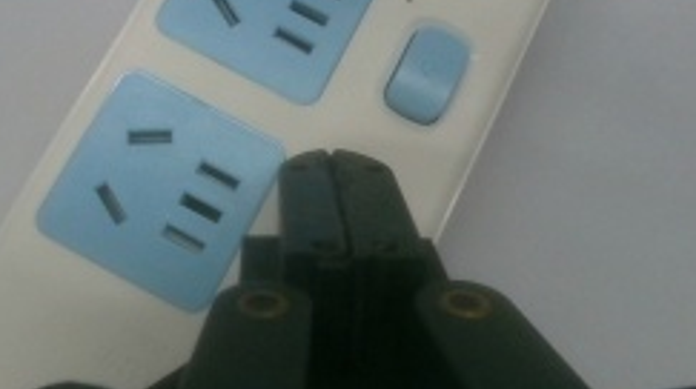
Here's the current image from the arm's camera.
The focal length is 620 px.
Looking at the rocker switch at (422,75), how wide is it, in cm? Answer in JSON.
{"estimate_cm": 1}
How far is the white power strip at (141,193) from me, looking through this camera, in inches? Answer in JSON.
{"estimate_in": 4}
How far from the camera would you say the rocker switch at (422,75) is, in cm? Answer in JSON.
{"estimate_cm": 12}
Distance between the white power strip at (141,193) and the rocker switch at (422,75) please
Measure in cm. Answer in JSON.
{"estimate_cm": 6}
